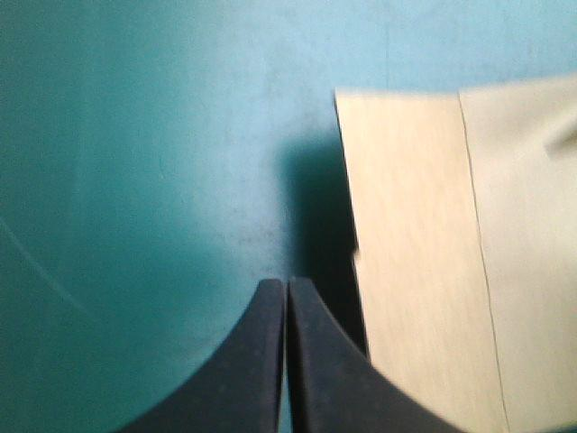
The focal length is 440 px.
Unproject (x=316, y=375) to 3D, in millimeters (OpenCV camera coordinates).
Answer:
(5, 30, 73)

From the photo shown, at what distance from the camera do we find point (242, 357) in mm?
79

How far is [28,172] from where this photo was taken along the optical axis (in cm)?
20.7

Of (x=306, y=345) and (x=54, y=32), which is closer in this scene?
(x=306, y=345)

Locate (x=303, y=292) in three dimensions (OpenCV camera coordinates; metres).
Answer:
(0.004, 0.023, 0.106)

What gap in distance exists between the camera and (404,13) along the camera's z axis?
0.834ft

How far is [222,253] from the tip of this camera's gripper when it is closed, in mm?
110

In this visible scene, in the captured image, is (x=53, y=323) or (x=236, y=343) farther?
(x=53, y=323)

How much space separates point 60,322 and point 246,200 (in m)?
0.102

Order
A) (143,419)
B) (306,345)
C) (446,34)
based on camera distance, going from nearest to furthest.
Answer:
(143,419) < (306,345) < (446,34)

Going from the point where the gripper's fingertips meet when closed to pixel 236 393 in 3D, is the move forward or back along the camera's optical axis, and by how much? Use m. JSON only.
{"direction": "back", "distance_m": 0.052}

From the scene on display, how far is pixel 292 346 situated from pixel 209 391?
3.2 centimetres

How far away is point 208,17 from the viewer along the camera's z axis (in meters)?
0.229

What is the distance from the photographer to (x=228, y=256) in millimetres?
226

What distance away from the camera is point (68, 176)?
0.691ft

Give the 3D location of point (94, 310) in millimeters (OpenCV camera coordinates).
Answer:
(-89, 55, 210)

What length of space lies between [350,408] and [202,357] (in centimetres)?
17.2

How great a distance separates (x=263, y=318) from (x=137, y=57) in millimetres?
172

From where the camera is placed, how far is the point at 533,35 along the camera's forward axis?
0.275 m

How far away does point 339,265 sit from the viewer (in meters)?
0.238

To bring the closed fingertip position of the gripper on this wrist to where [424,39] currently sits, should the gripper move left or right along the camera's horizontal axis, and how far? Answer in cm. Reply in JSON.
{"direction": "right", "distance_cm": 7.8}

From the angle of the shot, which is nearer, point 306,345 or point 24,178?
point 306,345

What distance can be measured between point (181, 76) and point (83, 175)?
6.8 cm

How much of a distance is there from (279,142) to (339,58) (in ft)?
0.191

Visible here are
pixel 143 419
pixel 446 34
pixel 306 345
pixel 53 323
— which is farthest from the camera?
pixel 446 34

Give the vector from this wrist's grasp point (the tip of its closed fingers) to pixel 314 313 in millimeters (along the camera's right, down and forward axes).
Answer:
(5, -6, -24)

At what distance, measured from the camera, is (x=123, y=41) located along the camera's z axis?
0.719ft
